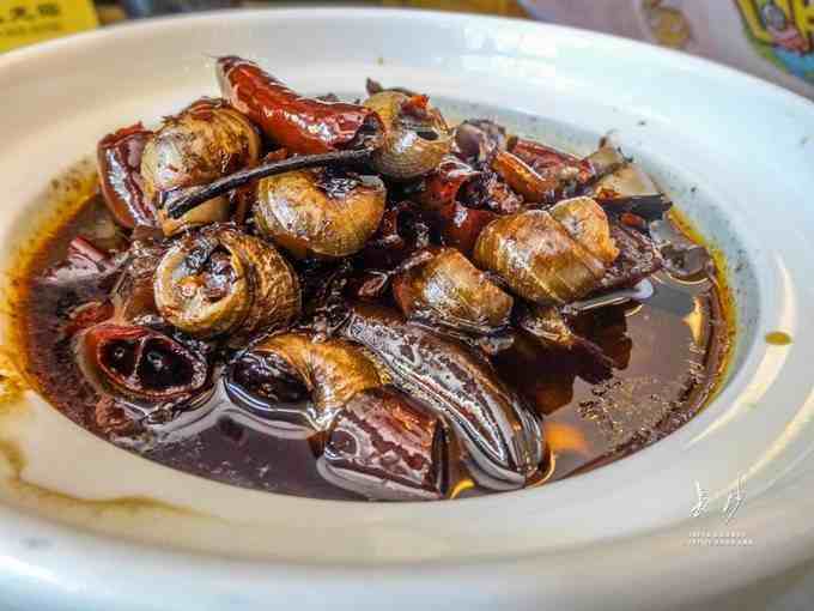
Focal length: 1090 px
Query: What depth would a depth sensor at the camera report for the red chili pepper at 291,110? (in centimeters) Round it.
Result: 29 cm
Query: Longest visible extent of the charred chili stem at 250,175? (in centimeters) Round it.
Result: 5 cm
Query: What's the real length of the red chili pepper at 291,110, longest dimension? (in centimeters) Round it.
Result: 5 cm
